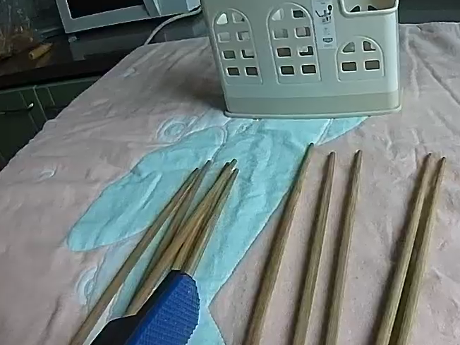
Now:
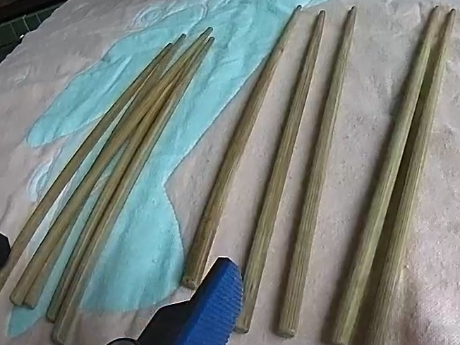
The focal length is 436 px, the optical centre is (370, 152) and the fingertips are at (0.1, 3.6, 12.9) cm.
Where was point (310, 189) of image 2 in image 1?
[331, 320]
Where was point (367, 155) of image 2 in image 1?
[373, 294]
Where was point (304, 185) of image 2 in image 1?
[326, 317]
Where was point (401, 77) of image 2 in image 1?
[399, 225]
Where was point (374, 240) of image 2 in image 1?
out of view
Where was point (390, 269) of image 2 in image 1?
out of view
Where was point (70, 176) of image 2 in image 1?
[118, 287]
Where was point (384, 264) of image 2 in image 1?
out of view
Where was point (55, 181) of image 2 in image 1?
[104, 291]
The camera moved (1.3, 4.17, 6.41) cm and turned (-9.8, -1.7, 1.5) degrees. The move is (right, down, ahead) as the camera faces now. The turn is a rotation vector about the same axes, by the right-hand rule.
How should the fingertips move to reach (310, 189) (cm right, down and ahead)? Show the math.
Same point in image 1: (331, 320)
Lens distortion: too large to triangulate
Estimated depth ≈ 19.5 cm
Right of the camera = (x - centre x) × depth / focal length = (310 - 370) × 19.5 / 436 = -2.7 cm
Down from the camera = (y - centre y) × depth / focal length = (189 - 152) × 19.5 / 436 = 1.7 cm
From the fingertips = (right, down, depth) - fingertips = (-2.7, 1.7, 19.5) - (0.1, 3.6, 12.9) = (-2.8, -1.9, 6.6) cm
Would closing now pinch that exact spot? no
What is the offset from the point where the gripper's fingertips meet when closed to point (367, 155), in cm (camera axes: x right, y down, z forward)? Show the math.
Same point in image 1: (373, 294)
Lens distortion: too large to triangulate
Estimated depth ≈ 21.2 cm
Right of the camera = (x - centre x) × depth / focal length = (367 - 370) × 21.2 / 436 = -0.1 cm
Down from the camera = (y - centre y) × depth / focal length = (155 - 152) × 21.2 / 436 = 0.1 cm
From the fingertips = (right, down, depth) - fingertips = (-0.1, 0.1, 21.2) - (0.1, 3.6, 12.9) = (-0.2, -3.5, 8.3) cm
Would closing now pinch that exact spot? no
